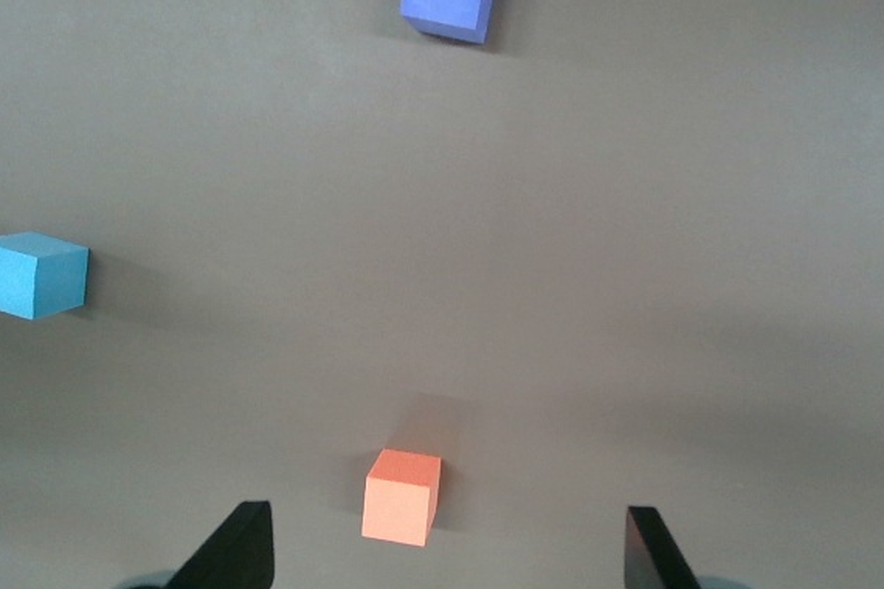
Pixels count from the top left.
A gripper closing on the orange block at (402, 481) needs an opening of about 6.6 cm.
